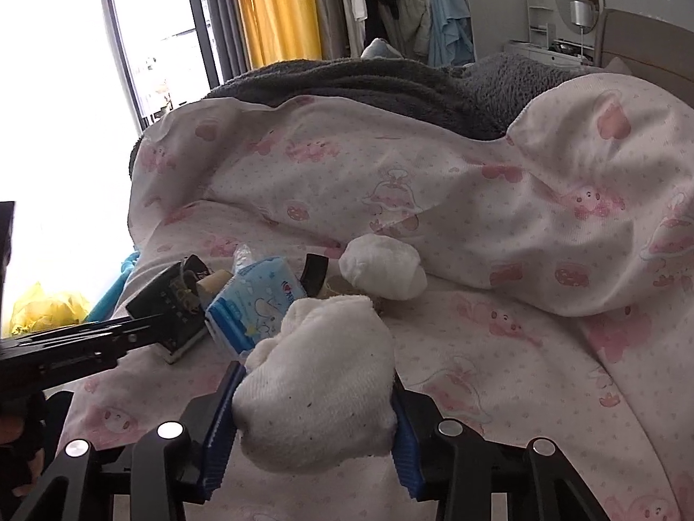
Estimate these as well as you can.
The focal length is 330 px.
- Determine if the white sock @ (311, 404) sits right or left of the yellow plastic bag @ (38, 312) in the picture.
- Right.
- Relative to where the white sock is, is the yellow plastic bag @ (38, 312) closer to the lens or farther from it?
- Farther.
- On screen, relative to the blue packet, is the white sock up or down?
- Down.
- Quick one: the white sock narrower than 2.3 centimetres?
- Nope.
